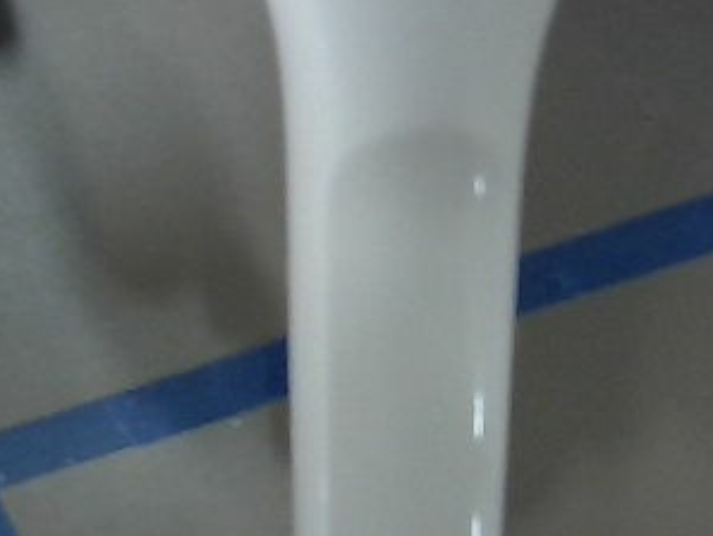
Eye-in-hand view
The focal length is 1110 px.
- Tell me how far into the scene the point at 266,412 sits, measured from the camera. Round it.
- ~17 centimeters
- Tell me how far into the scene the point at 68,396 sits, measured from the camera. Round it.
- ~17 centimeters
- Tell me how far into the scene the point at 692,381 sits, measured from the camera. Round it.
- ~17 centimeters
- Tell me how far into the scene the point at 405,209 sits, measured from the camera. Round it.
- ~11 centimeters
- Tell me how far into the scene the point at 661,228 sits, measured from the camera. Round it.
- ~17 centimeters
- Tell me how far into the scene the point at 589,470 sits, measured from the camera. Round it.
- ~18 centimeters
